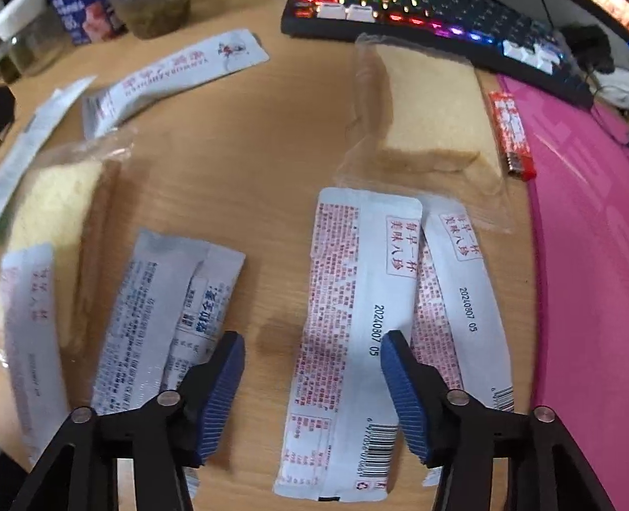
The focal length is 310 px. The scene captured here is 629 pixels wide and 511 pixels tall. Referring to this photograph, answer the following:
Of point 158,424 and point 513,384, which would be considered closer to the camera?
point 158,424

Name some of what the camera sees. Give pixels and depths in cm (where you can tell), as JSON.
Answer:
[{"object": "pink mat", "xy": [614, 266]}, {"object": "white red-print sachet", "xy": [351, 318], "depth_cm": 13.1}, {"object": "red stick pack", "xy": [508, 135], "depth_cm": 17.2}]

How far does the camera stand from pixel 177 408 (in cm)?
7.0

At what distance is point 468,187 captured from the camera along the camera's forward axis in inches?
6.54

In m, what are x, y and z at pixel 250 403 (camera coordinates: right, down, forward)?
(-0.029, 0.066, 0.126)

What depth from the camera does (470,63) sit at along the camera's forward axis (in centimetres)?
18.5

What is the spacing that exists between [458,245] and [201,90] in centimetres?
19.1

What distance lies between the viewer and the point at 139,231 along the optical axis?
0.15 m

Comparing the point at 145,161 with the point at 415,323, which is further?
the point at 145,161

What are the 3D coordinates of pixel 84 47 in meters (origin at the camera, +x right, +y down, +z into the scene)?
(-0.261, -0.237, 0.221)

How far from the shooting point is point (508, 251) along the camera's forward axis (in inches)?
6.06

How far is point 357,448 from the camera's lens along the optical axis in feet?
0.37

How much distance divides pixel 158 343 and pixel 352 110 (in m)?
0.17

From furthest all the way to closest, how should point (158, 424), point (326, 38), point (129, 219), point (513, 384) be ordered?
1. point (326, 38)
2. point (129, 219)
3. point (513, 384)
4. point (158, 424)

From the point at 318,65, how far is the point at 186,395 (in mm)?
219

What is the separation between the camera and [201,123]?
0.18 m

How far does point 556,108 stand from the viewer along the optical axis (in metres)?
0.20

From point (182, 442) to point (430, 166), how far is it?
0.16 meters
